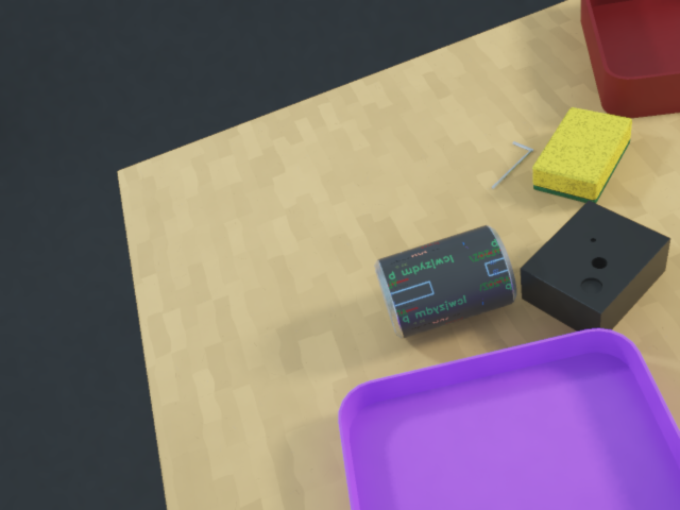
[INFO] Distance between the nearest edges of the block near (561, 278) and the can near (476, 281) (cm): 0.9 centimeters
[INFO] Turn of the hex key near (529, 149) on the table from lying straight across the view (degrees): 45°
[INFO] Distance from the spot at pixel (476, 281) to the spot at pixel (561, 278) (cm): 7.2 centimeters
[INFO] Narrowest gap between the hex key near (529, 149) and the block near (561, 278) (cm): 11.0 centimeters
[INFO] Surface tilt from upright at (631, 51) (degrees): 90°
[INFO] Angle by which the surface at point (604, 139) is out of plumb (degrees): 90°
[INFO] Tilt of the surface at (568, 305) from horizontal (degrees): 90°
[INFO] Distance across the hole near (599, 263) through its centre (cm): 1.3 centimeters
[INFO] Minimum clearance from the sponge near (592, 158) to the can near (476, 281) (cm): 10.5 centimeters
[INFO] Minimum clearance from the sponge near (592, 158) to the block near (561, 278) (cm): 3.6 centimeters
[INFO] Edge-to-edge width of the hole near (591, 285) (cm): 1.7 centimeters
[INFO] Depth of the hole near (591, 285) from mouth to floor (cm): 0.4 centimeters
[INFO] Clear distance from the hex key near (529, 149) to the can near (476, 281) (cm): 10.2 centimeters
